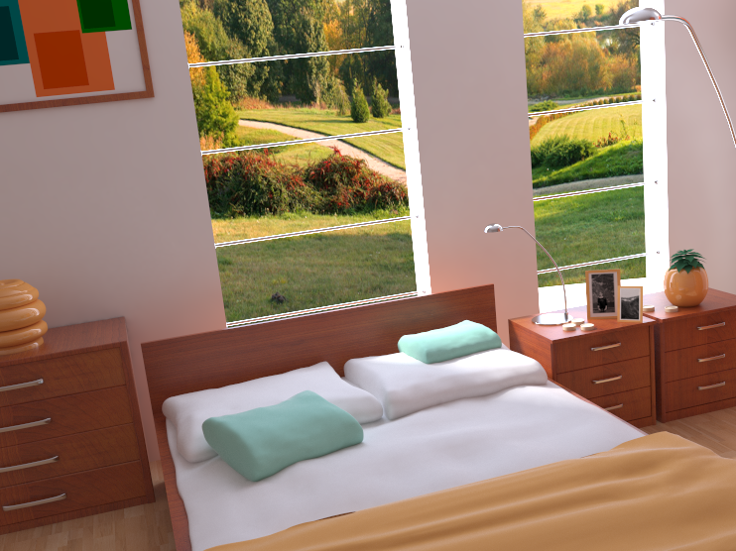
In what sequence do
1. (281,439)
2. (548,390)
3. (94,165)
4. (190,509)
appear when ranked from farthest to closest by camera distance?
(94,165)
(548,390)
(281,439)
(190,509)

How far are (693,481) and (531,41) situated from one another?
13.4 feet

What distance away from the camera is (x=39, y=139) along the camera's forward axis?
3.28 m

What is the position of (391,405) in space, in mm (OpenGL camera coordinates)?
(78, -437, -2928)

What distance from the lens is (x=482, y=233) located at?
3.85 meters

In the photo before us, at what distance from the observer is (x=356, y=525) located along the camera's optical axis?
7.04ft

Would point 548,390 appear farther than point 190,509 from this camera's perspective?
Yes

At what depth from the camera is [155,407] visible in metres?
3.31

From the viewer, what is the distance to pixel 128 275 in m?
3.45

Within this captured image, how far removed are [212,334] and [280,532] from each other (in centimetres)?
127

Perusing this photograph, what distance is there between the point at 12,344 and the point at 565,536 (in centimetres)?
202

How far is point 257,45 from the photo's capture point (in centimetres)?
550

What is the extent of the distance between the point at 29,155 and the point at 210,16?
2401 millimetres

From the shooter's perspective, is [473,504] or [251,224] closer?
[473,504]

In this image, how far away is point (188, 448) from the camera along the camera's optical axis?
8.98 ft

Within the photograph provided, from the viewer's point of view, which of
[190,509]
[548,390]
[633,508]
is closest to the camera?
[633,508]

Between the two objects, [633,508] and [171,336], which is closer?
[633,508]

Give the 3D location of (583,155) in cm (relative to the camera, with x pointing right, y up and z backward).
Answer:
(143, 80, -588)

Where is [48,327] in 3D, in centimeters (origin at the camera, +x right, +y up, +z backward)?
(-123, -20, -339)

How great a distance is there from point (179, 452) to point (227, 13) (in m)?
3.38

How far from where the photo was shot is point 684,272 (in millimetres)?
3427

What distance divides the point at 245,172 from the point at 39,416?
2819 millimetres

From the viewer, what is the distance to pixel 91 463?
123 inches
